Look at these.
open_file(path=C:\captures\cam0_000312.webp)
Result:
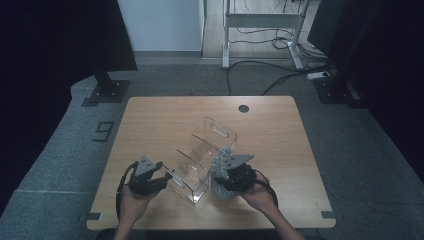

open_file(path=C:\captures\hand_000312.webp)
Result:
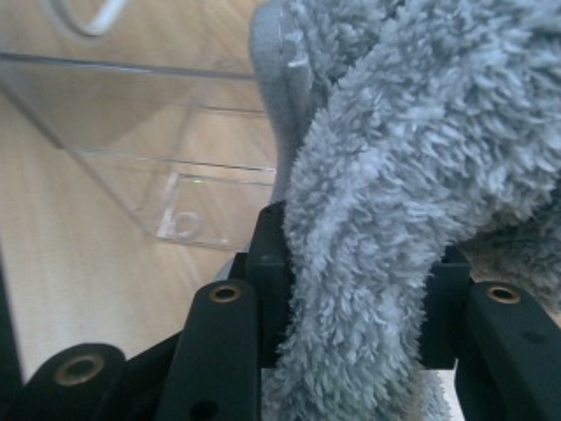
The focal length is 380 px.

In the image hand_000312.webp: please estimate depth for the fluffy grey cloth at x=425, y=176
Estimated at 64mm.
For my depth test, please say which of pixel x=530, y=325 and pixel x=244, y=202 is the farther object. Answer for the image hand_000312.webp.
Pixel x=244, y=202 sits farther back.
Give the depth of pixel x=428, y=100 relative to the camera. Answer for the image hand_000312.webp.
The camera is 62mm from pixel x=428, y=100.
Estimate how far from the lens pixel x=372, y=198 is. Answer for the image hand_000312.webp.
66mm, roughly.
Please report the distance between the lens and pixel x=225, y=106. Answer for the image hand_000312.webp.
Looks like 256mm.
